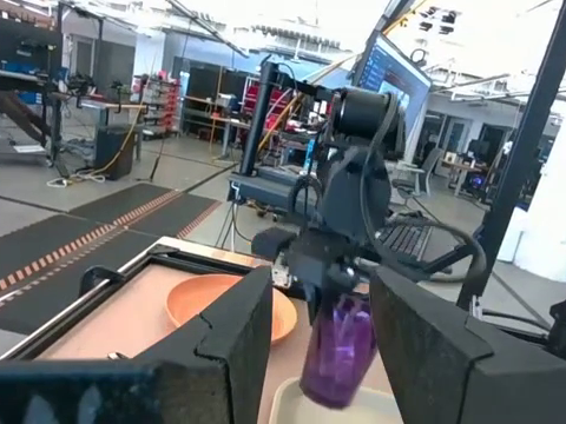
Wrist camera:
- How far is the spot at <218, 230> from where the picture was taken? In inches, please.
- I'd estimate 137 in.
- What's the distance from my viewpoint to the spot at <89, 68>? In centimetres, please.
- The spot at <89, 68> sits about 534 cm away.
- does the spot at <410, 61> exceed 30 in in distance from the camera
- Yes.
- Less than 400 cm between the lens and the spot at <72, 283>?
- Yes.
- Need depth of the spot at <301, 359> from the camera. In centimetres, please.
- I'd estimate 65 cm.
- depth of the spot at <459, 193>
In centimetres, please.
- It's roughly 550 cm from the lens.
